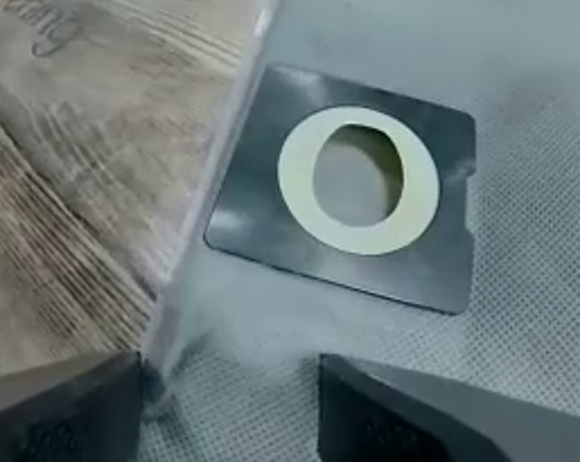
Query: Looking at this photo, what's the depth of the spot at (46,116) in cm?
Result: roughly 15.6 cm
Query: What's farther from the viewpoint: the spot at (127,167) or the spot at (276,37)?
Result: the spot at (276,37)
Query: Give me the difference in range between the spot at (396,30) and the spot at (107,161), the first being farther. In cm, please.
Result: roughly 2.6 cm
Query: Is the spot at (21,70) in excess of 30 cm from the lens?
Result: no
Query: How far is the spot at (71,323) from where the picture was taken in cm?
Result: roughly 12.6 cm
